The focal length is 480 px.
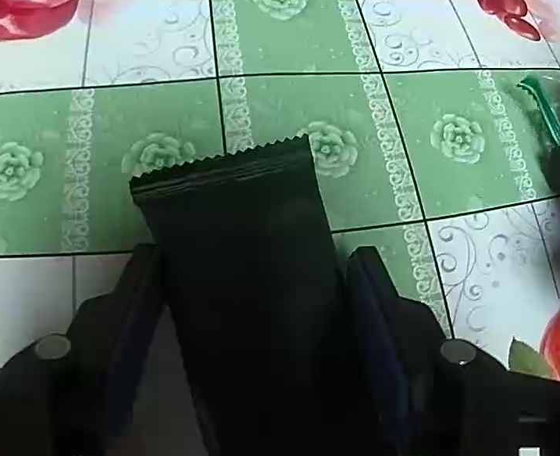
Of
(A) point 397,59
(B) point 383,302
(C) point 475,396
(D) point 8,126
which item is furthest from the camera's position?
(A) point 397,59

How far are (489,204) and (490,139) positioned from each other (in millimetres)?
27

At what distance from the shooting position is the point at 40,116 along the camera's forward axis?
5.45 inches

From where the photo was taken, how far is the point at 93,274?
12.6 centimetres

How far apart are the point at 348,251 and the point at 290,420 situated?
5.2 cm

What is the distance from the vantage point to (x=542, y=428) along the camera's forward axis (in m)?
0.070

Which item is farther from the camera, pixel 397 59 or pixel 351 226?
pixel 397 59

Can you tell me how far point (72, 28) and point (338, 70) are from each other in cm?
9.9

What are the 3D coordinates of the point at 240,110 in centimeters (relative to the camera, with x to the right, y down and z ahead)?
(-1.3, -3.7, 15.1)

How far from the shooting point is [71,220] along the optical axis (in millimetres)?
130

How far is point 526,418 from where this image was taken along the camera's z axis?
7.0cm

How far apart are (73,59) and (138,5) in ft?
0.112

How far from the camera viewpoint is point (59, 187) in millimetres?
132

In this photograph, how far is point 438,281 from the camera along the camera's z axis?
5.55 inches

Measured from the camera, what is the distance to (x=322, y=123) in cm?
15.4

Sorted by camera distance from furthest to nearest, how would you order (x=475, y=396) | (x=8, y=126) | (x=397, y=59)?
1. (x=397, y=59)
2. (x=8, y=126)
3. (x=475, y=396)

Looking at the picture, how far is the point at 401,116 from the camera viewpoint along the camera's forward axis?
0.525ft

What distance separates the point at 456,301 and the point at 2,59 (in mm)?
173

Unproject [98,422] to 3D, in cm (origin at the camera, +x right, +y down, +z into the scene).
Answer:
(-2.8, 3.2, 6.9)

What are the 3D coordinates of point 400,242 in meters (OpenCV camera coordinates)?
(0.036, 0.005, 0.143)

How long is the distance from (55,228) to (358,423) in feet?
0.320

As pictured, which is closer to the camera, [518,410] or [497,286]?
[518,410]

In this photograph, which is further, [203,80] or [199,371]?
[203,80]
